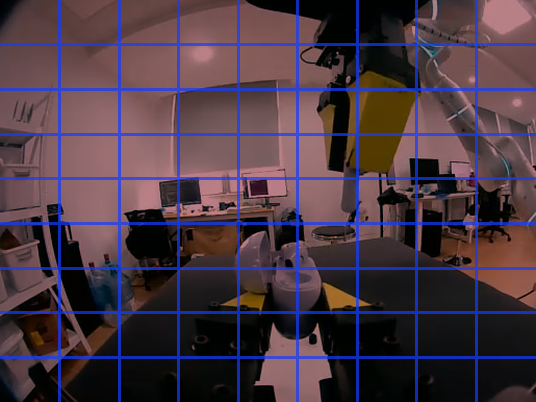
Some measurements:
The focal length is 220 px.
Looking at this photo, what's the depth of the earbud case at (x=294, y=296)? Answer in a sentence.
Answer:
The z-distance from the camera to the earbud case at (x=294, y=296) is 0.1 meters.
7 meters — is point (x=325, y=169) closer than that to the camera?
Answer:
yes
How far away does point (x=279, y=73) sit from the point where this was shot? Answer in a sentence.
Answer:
The estimated depth of point (x=279, y=73) from the camera is 2.6 meters.
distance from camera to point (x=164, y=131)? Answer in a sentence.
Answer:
From the viewpoint of this photo, point (x=164, y=131) is 2.9 meters away.
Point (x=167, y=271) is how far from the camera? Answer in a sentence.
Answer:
As far as I can tell, point (x=167, y=271) is 2.1 meters from the camera.
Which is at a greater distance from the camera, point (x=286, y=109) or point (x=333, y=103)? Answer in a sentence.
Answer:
Between point (x=286, y=109) and point (x=333, y=103), the more distant from the lens is point (x=286, y=109).
